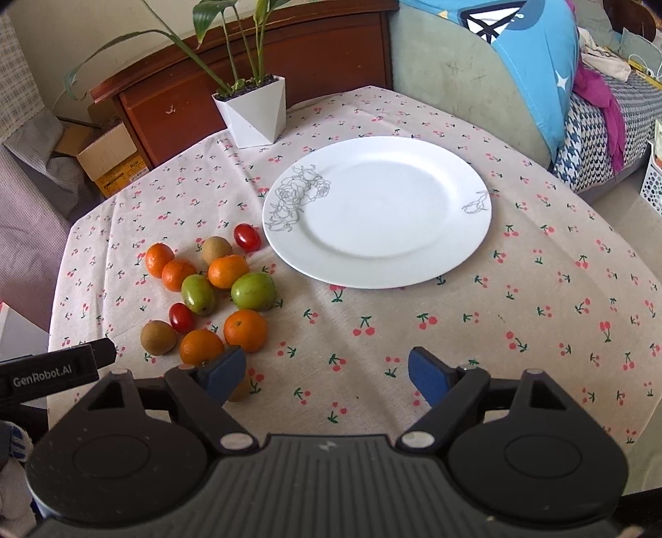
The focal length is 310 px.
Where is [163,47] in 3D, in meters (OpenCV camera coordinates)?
(-0.215, -0.303, 0.276)

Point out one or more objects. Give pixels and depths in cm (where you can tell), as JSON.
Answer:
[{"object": "empty white plate", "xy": [381, 211], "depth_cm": 26.2}, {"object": "partly hidden kiwi", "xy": [240, 389]}, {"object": "white potted plant", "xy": [253, 110], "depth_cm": 33.9}]

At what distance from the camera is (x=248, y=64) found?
0.362m

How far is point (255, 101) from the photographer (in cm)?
33.1

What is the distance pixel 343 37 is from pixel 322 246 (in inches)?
15.22

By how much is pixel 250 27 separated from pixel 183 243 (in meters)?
0.310

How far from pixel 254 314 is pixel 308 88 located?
409 millimetres

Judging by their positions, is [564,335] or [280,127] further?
[280,127]

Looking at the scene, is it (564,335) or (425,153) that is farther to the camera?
(425,153)

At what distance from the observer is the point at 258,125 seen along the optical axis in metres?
0.357

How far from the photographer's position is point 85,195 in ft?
1.517

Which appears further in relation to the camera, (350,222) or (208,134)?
(208,134)

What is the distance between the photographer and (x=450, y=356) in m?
0.183

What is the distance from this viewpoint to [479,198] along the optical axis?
9.39 inches

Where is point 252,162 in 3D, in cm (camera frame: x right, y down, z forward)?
(-9.3, -14.6, 35.9)

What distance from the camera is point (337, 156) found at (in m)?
0.312

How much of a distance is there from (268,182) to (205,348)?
0.206 metres

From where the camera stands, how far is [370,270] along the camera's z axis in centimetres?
21.7
